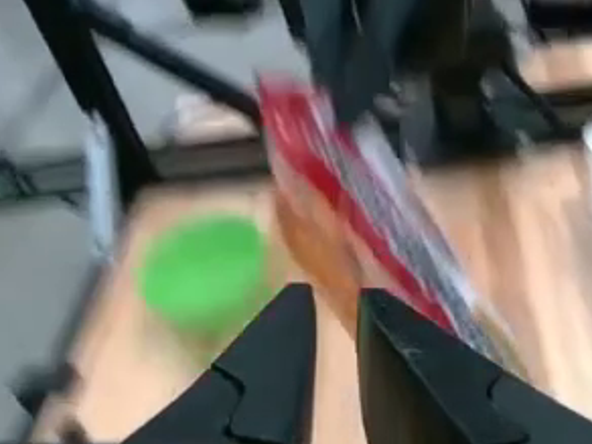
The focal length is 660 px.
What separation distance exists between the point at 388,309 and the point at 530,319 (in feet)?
1.47

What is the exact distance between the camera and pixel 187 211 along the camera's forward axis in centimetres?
70.8

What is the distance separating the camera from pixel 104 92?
2.182ft

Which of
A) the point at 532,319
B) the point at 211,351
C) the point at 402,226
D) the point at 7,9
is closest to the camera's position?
the point at 402,226

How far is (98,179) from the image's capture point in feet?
2.25

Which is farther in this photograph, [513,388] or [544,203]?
[544,203]

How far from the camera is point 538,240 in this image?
0.56 metres

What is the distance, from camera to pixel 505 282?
21.15 inches

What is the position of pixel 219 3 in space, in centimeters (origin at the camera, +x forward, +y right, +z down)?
(29.4, -3.5, -9.9)

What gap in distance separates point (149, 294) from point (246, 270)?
0.09 m

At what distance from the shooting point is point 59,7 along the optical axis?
59.9 cm

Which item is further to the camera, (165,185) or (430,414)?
(165,185)

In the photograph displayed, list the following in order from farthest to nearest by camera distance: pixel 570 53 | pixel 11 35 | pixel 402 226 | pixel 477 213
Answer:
1. pixel 11 35
2. pixel 570 53
3. pixel 477 213
4. pixel 402 226

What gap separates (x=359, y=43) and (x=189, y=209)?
1.666 ft

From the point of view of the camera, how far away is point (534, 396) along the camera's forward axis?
0.07 metres

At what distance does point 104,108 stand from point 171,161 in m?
0.11

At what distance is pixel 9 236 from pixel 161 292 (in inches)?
73.92

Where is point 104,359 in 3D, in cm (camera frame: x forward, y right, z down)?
(58.2, -17.2, 12.3)

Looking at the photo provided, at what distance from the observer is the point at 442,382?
0.07 m

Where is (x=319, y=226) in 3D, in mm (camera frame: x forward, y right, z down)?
(199, 7, 1)

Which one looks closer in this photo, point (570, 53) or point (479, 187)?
point (479, 187)

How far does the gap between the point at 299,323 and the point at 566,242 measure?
1.693 ft

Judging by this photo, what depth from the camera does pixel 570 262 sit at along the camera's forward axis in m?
0.54
